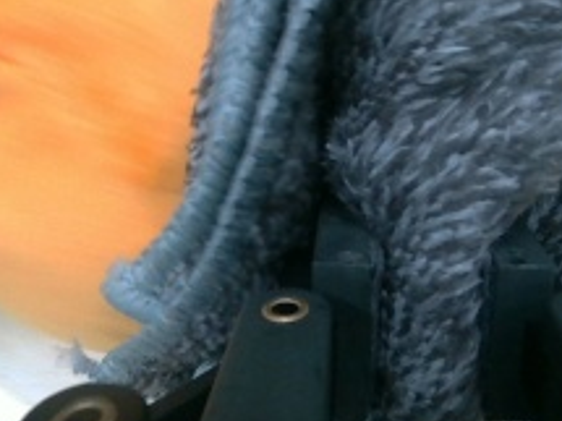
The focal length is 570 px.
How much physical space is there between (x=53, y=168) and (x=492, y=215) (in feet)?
0.231

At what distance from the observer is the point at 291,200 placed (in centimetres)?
8.5

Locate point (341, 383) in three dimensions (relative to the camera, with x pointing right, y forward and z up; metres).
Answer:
(0.008, 0.078, -0.023)

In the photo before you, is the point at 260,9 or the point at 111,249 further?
the point at 111,249

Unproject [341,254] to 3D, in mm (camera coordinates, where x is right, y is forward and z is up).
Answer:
(8, 75, -6)

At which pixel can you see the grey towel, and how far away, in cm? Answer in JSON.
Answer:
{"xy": [487, 66], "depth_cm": 6.7}

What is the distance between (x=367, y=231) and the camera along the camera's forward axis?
3.12 inches

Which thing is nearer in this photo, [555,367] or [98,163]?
[555,367]

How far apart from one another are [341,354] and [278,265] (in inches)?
0.74

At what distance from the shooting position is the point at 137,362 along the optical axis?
0.098m

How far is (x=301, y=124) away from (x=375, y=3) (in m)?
0.019

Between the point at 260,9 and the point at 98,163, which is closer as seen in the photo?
the point at 260,9

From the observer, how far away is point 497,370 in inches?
2.94

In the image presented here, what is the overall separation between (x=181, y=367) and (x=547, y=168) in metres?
0.064

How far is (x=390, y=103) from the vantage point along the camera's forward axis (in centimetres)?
7.3

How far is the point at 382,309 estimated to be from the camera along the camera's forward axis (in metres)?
0.077

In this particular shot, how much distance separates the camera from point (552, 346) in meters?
0.065

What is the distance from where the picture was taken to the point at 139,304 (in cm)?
9.4
